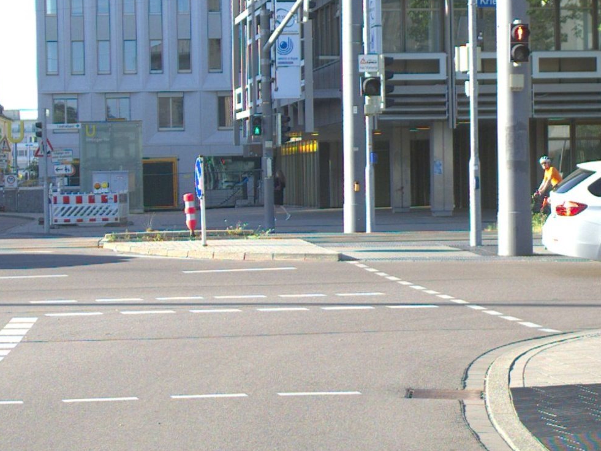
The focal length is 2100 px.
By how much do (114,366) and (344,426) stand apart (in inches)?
143

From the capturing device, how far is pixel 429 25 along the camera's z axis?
72.3 metres

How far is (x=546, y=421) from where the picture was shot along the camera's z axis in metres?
12.2

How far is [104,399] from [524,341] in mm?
5360

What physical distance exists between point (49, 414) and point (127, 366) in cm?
286

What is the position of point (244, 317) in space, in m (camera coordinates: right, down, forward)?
(-0.54, 0.88, 20.17)

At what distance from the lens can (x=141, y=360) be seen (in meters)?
15.9

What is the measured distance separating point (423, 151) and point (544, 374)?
60.1 metres

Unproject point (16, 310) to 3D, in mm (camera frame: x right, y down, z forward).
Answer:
(-2874, 851, 21173)

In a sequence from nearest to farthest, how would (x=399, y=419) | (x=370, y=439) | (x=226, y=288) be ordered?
1. (x=370, y=439)
2. (x=399, y=419)
3. (x=226, y=288)

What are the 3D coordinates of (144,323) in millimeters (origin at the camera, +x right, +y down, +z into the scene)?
(-1447, 905, 19536)

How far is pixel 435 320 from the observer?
19.7m

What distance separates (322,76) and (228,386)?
5317 centimetres

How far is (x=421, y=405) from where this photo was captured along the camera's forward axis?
13.1 meters

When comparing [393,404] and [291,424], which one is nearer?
[291,424]

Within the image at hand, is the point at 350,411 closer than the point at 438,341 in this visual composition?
Yes

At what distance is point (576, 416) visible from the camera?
41.4ft

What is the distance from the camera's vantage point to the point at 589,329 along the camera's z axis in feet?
62.4

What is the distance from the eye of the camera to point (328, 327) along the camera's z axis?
1901 cm

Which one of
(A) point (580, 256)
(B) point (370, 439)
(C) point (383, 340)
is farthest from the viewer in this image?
(A) point (580, 256)

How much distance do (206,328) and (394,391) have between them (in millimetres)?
5461

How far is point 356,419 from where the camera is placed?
40.4 feet
